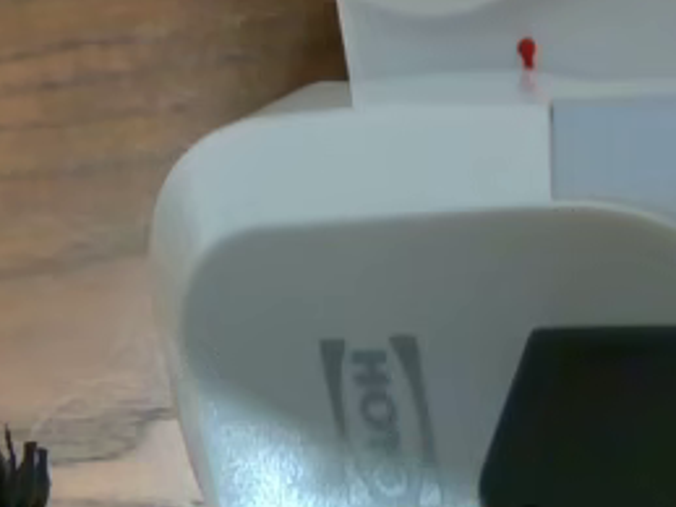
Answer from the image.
The adapter at (x=544, y=338) closer than 0.036 metres to the lens? no
What's the camera's distance to the surface at (x=627, y=77) in meters? Just the number. 0.088
what is distance of the surface at (x=9, y=82) to the camera
Give it in meters. Just the number. 0.143
Work out how far the surface at (x=82, y=314) is from the camera's viewpoint. Give it in meters. Just the number. 0.156
Please tell me the depth of the surface at (x=340, y=223) as seen from the camera. Give it in meters. Just the number. 0.070
Check whether the distance from the camera to the surface at (x=424, y=453) exceeds 0.05 metres. yes
Depth to the surface at (x=478, y=408), please. Give it in meters. Just the number. 0.073
